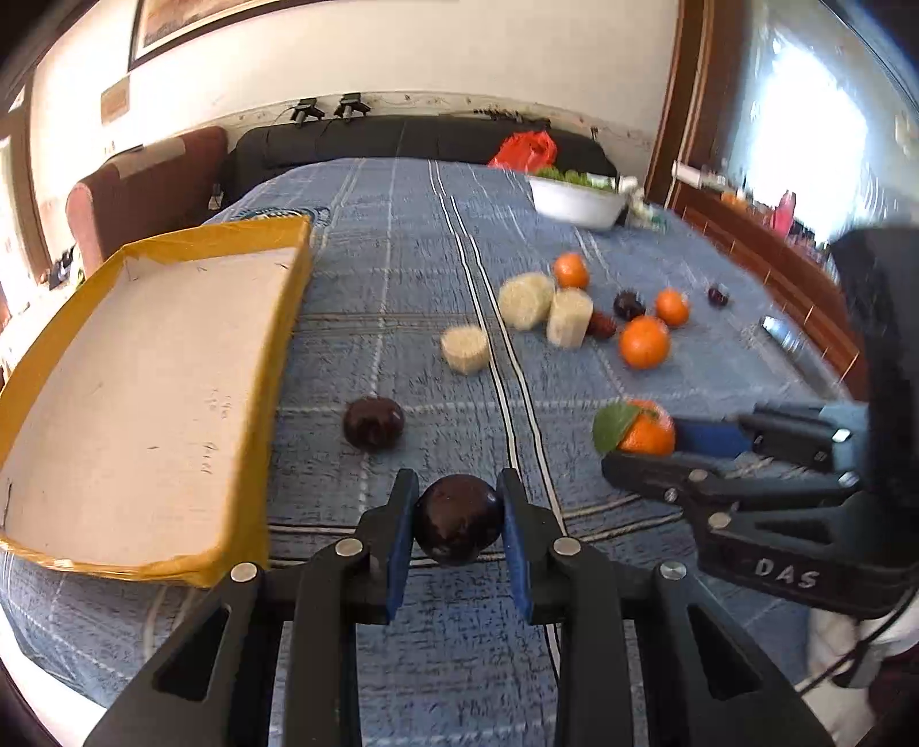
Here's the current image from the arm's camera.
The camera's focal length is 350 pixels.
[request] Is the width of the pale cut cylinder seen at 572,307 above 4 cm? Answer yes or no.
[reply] no
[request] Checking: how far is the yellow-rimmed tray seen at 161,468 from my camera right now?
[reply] It's about 12.8 cm away.
